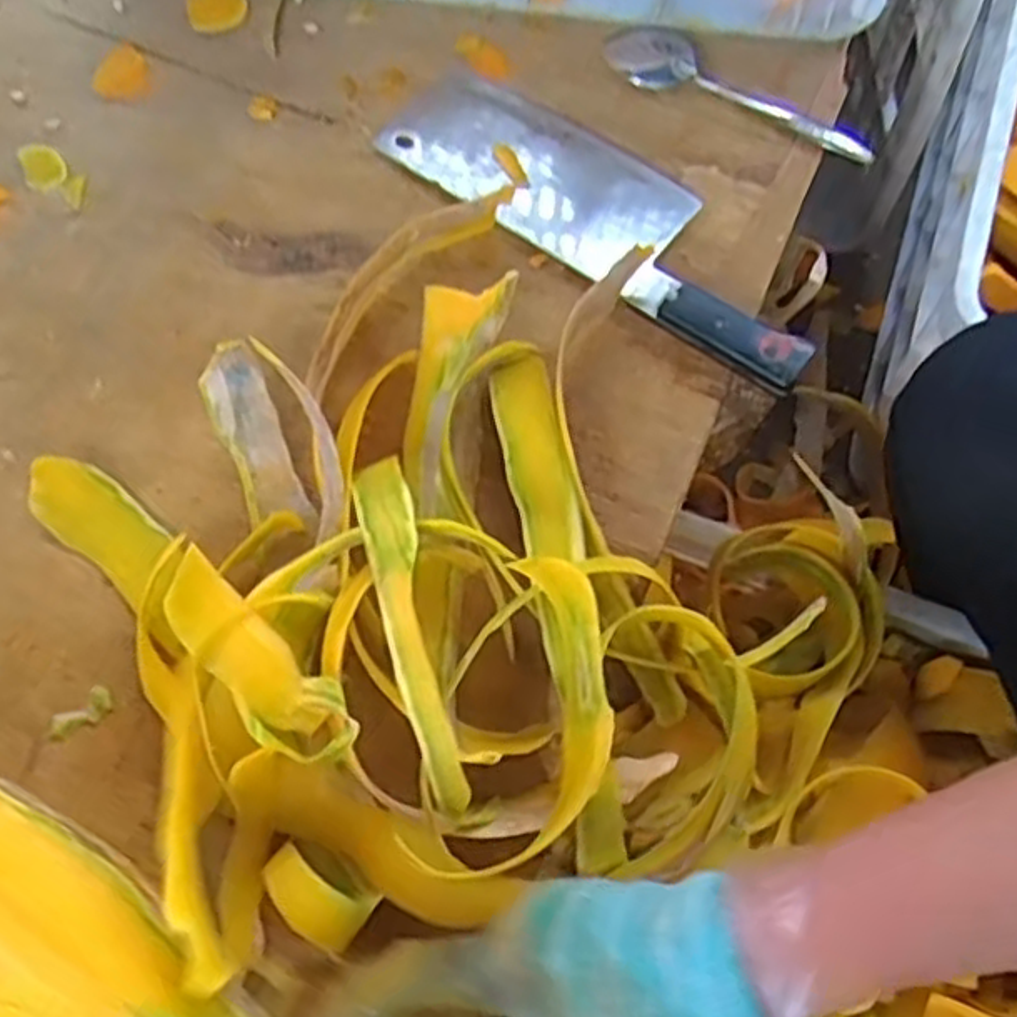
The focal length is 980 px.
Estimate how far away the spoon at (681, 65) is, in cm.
55.3
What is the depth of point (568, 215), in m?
0.505
